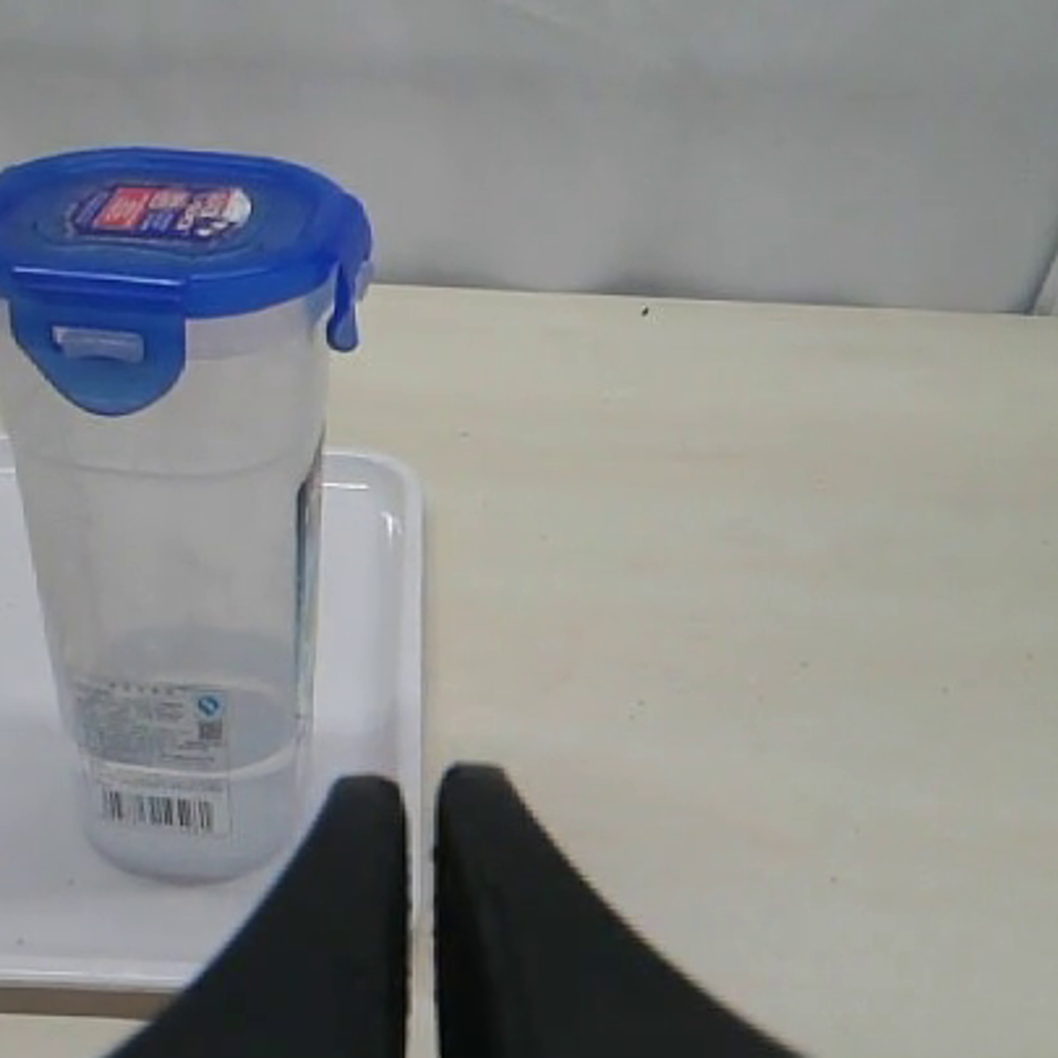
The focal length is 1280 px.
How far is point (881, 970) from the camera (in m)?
0.340
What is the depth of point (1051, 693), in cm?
43.7
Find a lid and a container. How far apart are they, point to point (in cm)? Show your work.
Lid: at (129, 244), depth ≈ 24.3 cm
Container: at (165, 296), depth ≈ 23.1 cm
Offset in the image plane ≈ 1.5 cm
Depth offset = 24.3 - 23.1 = 1.2 cm
Distance = √(offset in the image plane² + depth offset²) = √(1.5² + 1.2²) = 1.9 cm
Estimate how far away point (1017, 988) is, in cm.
33.7
